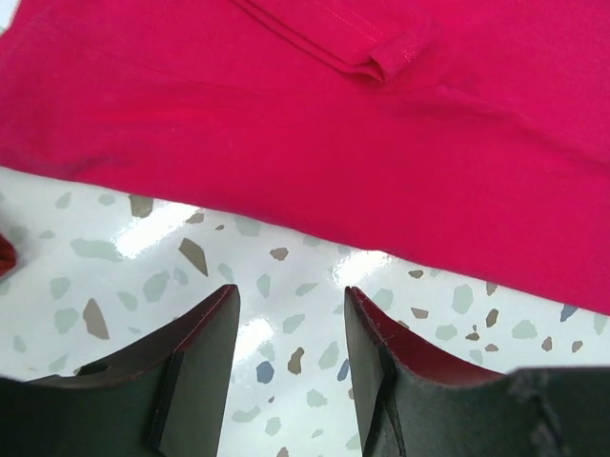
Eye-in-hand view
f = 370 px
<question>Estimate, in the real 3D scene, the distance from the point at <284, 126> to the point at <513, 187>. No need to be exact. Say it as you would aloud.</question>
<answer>sixteen centimetres</answer>
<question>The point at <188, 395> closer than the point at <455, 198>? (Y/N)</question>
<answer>Y</answer>
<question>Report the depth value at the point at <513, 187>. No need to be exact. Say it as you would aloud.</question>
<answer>twenty-four centimetres</answer>
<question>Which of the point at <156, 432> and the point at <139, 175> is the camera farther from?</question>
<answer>the point at <139, 175></answer>
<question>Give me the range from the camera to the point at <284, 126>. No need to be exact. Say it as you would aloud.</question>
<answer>twenty-two centimetres</answer>
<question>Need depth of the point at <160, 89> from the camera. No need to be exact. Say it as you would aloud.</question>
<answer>twenty-one centimetres</answer>
